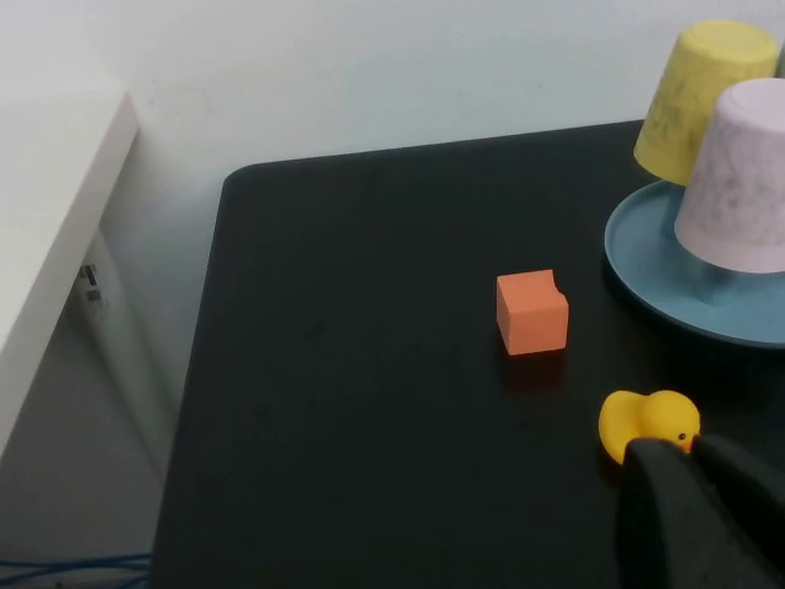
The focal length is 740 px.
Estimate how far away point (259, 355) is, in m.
0.507
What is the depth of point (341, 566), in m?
0.379
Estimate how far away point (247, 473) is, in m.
0.429
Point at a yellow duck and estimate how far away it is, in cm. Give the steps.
Pixel: (666, 416)
Edge pixels: (599, 427), (699, 427)
Apparent span = 699 - 599 = 100 px
Physical span ≈ 5.3 cm
Distance from the camera = focal length × physical span / apparent span = 740 × 5.3 / 100 = 39.2 cm
